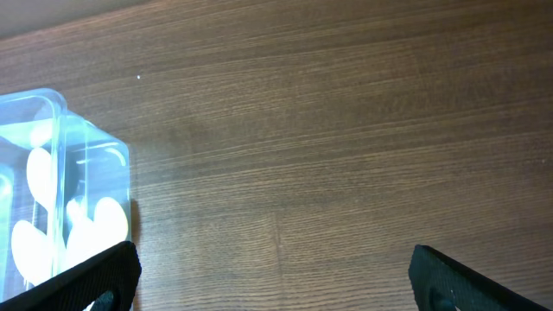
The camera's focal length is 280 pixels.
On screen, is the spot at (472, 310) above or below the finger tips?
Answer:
In the photo, the spot at (472, 310) is below the finger tips.
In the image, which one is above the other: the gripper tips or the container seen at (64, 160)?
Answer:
In the image, the container seen at (64, 160) is above the gripper tips.
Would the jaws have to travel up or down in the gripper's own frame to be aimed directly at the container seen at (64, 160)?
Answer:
It's down.
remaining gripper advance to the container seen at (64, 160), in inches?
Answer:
6.9in forward.
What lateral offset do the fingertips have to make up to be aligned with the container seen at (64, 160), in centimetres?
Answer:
Estimate: 20.9cm left.
